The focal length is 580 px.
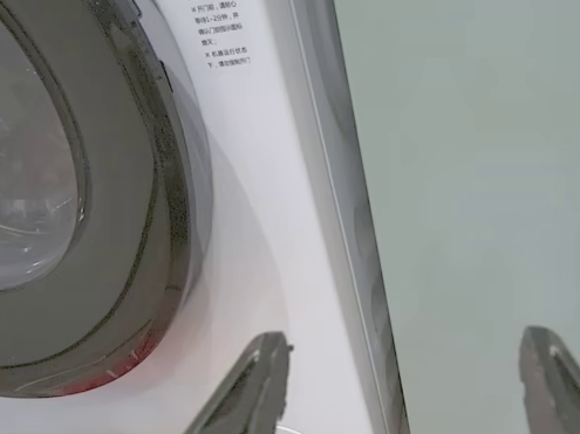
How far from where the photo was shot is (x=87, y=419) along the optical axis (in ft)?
2.11

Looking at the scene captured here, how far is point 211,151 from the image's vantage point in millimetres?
433

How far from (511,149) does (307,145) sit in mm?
144

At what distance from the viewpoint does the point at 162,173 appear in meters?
0.40

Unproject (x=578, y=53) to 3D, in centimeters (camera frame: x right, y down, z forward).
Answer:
(18.1, -10.4, 34.2)

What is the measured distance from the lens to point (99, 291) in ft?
1.60

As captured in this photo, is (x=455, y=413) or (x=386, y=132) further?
(x=455, y=413)

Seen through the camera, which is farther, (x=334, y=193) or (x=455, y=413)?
(x=455, y=413)

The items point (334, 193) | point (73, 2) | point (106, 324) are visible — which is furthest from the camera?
point (106, 324)

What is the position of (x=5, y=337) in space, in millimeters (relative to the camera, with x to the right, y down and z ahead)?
(-245, 108, 544)

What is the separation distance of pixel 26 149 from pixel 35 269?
109 mm

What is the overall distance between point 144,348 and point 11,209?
16.8 cm

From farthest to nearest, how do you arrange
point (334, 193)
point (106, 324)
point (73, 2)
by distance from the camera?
point (106, 324) > point (334, 193) > point (73, 2)

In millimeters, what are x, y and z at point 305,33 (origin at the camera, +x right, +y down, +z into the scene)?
(11, -118, 383)

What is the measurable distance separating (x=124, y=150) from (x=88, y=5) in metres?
0.09

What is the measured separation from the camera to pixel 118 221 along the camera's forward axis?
44.8cm

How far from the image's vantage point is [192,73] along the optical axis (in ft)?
1.33

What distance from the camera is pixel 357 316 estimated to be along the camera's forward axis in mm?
504

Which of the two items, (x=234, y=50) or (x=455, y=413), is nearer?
(x=234, y=50)

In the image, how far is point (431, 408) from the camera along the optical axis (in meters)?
0.53

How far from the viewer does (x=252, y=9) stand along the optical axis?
374mm

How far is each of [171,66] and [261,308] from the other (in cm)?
20.9

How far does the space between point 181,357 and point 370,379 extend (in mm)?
181
